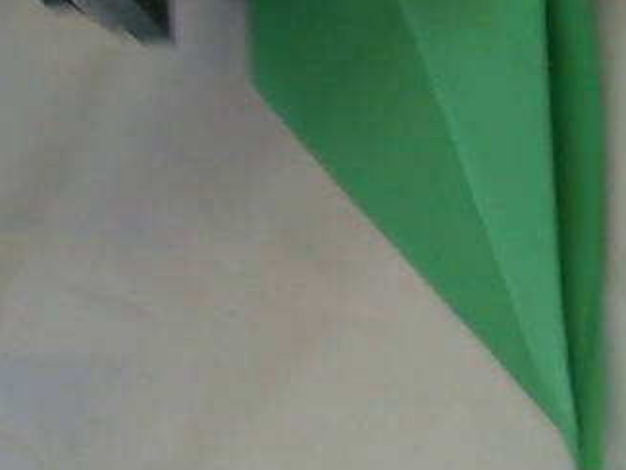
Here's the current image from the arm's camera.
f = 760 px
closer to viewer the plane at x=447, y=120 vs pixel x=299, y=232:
plane at x=447, y=120
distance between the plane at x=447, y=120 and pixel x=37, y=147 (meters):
0.20
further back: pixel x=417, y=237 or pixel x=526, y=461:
pixel x=417, y=237
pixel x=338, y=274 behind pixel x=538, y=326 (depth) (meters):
0.04
